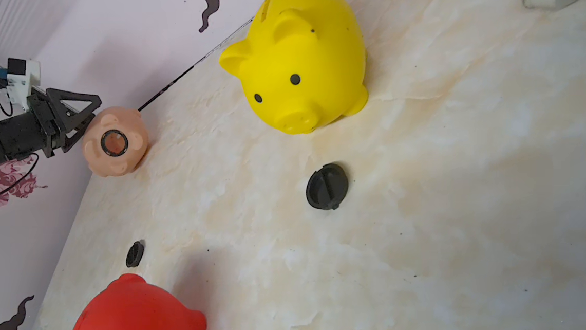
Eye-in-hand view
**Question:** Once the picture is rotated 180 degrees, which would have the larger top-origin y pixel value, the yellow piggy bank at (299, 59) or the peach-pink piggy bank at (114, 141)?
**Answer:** The yellow piggy bank

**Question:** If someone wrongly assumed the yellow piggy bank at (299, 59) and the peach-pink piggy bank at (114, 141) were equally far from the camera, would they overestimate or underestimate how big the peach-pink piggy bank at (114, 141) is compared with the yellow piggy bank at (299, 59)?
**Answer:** Underestimate

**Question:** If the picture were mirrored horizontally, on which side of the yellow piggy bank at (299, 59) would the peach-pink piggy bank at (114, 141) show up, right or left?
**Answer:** Right

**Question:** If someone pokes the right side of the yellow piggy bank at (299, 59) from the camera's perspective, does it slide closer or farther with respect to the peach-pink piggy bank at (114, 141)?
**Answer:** Closer

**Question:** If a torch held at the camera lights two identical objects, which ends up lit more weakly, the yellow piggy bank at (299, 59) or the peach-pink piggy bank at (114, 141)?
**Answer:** The peach-pink piggy bank

